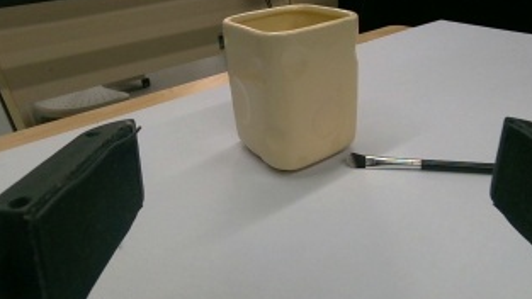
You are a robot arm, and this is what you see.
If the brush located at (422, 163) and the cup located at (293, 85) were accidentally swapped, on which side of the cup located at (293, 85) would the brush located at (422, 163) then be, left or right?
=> left
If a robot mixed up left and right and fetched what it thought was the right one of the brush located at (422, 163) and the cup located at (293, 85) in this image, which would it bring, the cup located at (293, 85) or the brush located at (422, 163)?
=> the cup
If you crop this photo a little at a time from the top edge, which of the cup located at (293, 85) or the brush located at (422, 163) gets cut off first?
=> the cup
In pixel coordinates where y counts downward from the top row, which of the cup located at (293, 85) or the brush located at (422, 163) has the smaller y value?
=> the cup
